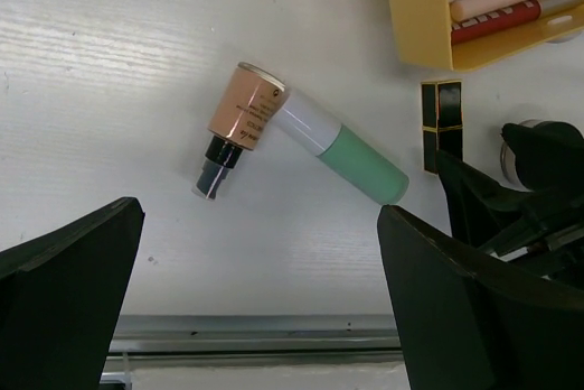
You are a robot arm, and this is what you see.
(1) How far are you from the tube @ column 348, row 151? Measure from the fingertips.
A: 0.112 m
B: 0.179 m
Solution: B
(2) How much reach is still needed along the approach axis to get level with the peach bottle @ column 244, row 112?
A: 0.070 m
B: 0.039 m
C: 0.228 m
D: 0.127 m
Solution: D
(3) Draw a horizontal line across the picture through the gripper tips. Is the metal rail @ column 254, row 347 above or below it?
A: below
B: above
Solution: A
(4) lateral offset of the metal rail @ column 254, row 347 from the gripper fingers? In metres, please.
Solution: 0.012 m to the left
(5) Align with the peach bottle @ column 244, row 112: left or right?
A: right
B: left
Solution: B
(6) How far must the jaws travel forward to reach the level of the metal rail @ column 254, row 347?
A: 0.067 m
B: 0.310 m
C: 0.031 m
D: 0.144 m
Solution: C
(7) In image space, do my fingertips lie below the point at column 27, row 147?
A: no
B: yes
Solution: B
